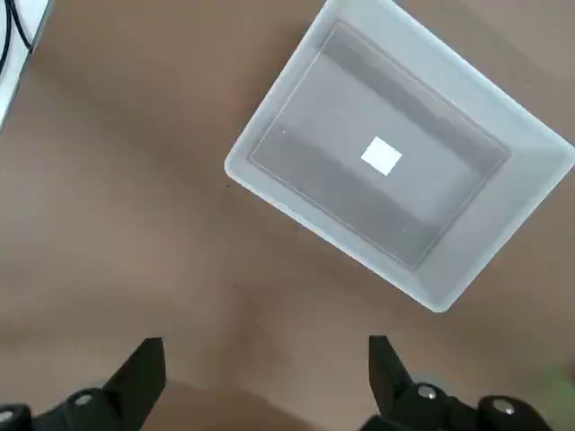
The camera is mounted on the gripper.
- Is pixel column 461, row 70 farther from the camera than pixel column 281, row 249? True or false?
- false
